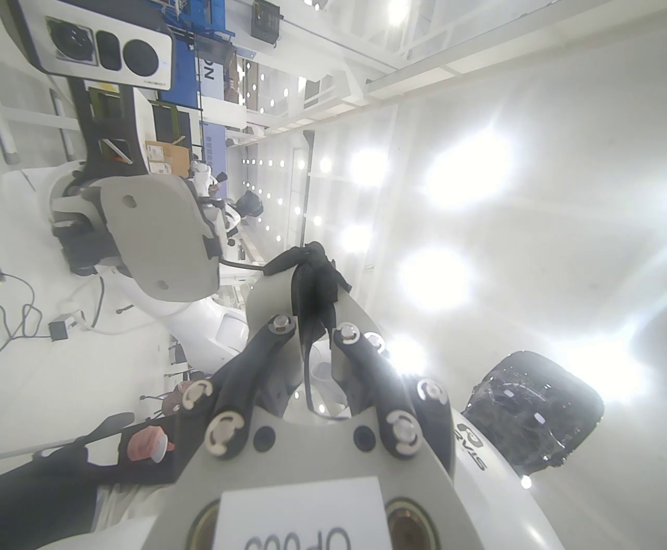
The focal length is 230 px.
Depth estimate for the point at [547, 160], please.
roughly 2.98 m

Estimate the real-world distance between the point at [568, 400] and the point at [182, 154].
roughly 2.32 m

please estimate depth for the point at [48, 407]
roughly 1.49 m

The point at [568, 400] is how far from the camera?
roughly 0.41 m

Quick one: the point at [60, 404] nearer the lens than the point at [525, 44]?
yes

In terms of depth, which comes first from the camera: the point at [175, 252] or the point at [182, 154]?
the point at [175, 252]

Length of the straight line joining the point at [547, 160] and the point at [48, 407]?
roughly 5.41 m

